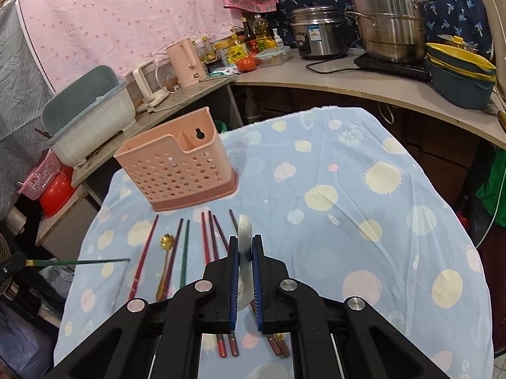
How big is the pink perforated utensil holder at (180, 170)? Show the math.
Actual size ≈ 16.1 cm
Edges: (158, 125), (193, 205)
Size in pixels = √((193 - 158)² + (205 - 125)²) = 87 px
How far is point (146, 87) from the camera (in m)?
0.837
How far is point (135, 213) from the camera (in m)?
0.443
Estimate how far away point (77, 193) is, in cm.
71.6
